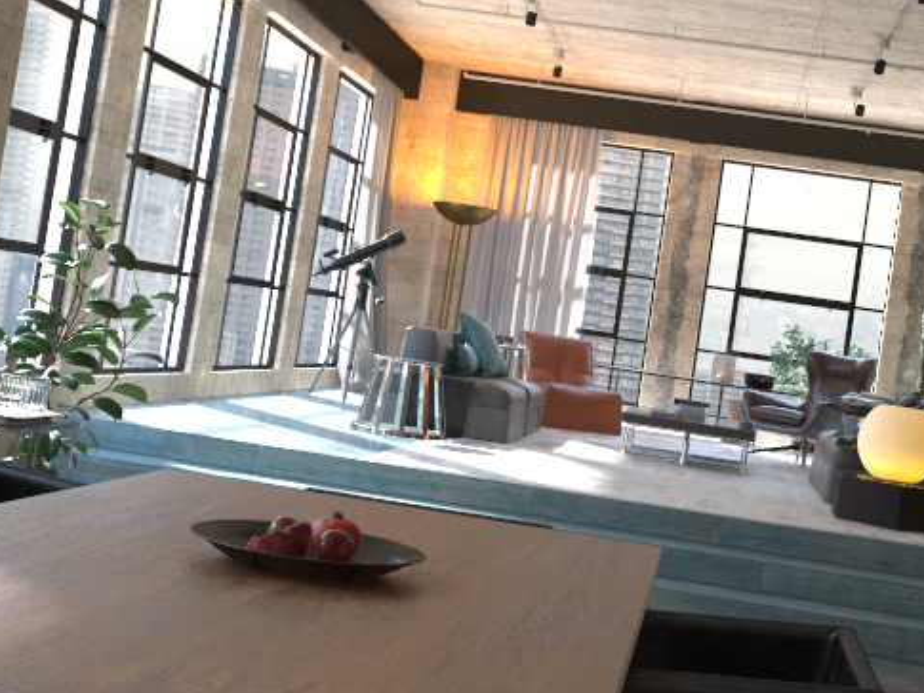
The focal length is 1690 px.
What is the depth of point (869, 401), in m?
12.411
